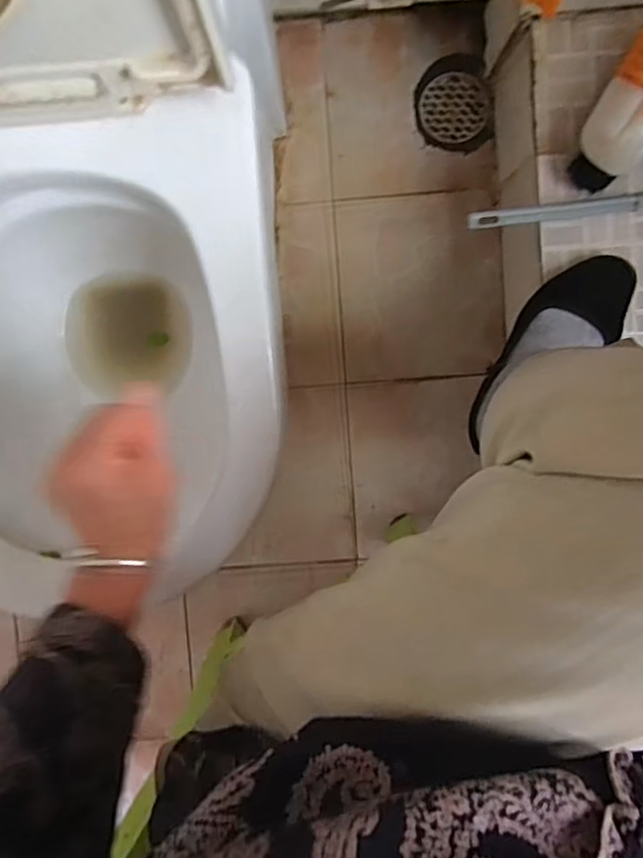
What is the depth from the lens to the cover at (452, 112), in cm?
81.5
